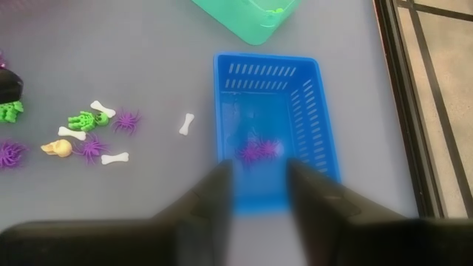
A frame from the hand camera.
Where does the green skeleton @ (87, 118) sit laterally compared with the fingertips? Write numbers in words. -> left by sixteen centimetres
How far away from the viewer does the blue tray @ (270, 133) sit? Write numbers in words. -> twenty-eight centimetres
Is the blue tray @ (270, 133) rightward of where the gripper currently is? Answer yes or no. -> yes
